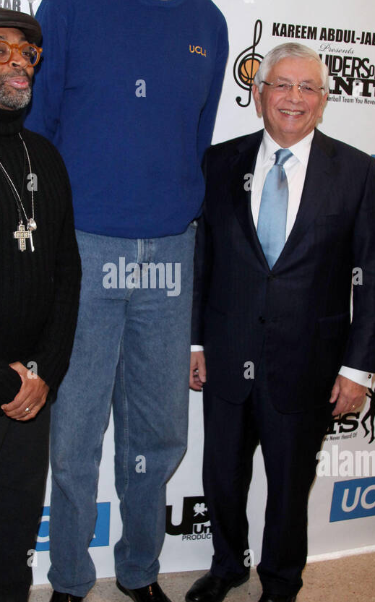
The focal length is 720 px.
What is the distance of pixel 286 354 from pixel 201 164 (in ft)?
2.31

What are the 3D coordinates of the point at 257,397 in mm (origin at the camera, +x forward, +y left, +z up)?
(2399, -232, -319)

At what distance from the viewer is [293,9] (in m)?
2.61

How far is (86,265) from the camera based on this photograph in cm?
214

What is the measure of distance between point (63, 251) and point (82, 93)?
48 centimetres

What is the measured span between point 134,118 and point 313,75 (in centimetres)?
57

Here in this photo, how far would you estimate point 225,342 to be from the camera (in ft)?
7.84

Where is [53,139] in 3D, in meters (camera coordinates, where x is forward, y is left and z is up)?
(2.22, 0.42, 0.50)

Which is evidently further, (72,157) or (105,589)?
(105,589)

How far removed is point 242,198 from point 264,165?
131 millimetres

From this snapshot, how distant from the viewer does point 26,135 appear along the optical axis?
1946mm

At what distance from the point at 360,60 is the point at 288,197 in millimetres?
798

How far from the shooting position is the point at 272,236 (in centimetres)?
230

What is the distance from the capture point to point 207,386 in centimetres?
249

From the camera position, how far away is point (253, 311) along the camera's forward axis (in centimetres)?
232

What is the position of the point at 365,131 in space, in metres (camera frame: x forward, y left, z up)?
(2.82, -0.68, 0.65)

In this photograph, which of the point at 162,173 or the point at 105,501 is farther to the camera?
the point at 105,501

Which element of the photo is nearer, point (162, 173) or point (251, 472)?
point (162, 173)

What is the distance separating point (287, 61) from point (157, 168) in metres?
0.52

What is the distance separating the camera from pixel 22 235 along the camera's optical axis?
6.02 feet

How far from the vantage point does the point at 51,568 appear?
237cm
